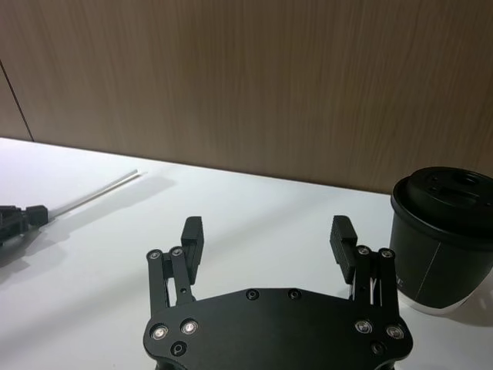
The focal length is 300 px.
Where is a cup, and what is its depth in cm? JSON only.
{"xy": [443, 232], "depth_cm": 20.1}
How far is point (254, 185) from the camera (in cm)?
44.5
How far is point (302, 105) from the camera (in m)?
0.388
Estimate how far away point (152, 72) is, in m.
0.436
